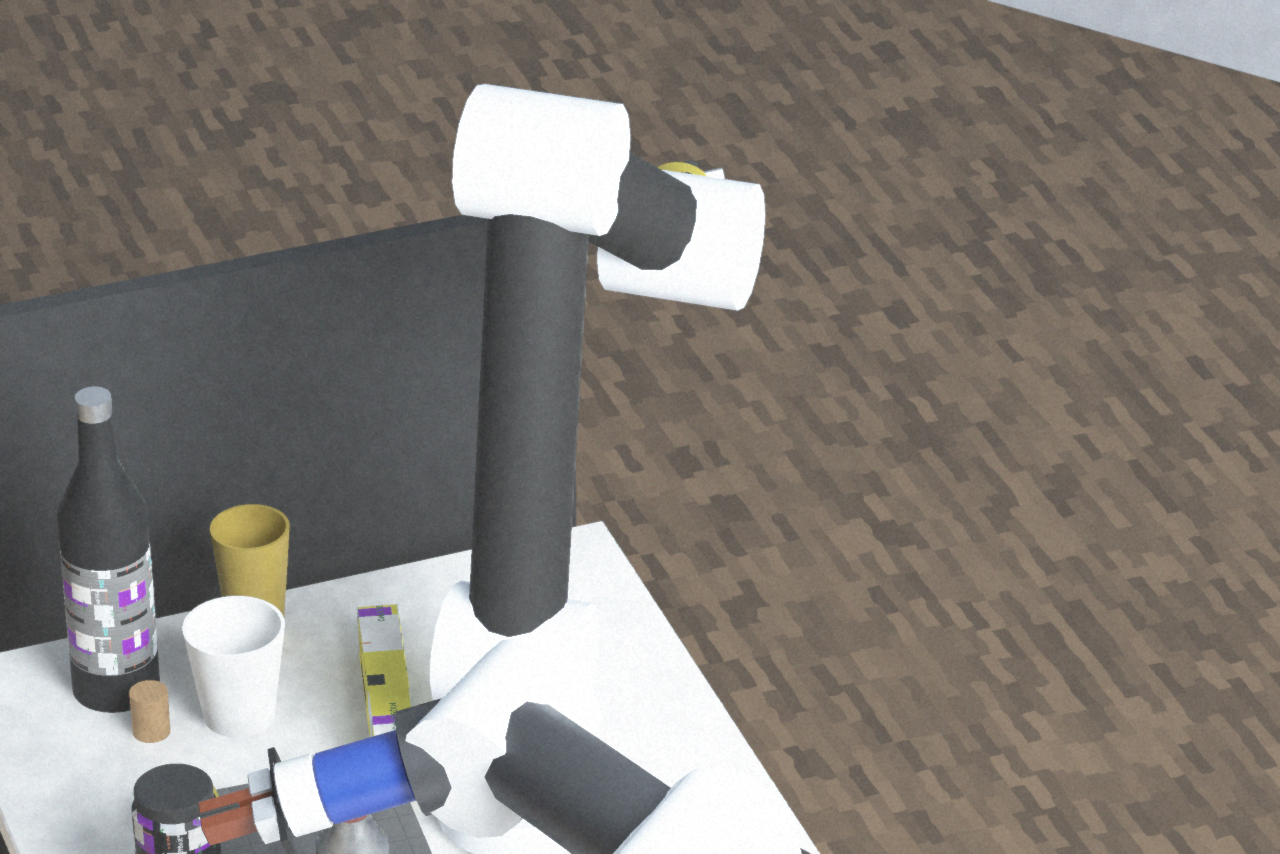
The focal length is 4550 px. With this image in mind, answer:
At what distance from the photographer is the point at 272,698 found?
12.724 feet

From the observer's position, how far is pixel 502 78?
20.497 feet

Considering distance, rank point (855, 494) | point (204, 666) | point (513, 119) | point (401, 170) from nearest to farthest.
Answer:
point (513, 119) < point (204, 666) < point (855, 494) < point (401, 170)

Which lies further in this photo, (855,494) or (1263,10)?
(1263,10)

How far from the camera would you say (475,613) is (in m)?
3.67

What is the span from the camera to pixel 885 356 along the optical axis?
5.66 meters

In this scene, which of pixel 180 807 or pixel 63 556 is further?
pixel 63 556

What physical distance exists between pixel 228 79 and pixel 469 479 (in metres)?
2.15

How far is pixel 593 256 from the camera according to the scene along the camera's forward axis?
5.86 m

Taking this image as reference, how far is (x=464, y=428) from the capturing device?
416.3 centimetres

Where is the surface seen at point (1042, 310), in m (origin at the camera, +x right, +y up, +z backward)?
(0.509, 0.147, -5.751)

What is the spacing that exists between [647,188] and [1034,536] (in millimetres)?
1832

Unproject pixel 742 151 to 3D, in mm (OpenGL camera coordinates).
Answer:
(137, 369, -6082)

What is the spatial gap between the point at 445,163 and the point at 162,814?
100.97 inches

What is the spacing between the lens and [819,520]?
536.6 cm

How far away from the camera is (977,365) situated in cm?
564.5

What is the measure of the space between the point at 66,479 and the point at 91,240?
189.3cm

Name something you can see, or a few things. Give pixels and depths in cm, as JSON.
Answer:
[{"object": "box", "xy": [382, 666], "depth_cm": 387.8}, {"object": "jar", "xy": [171, 810], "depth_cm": 357.9}]
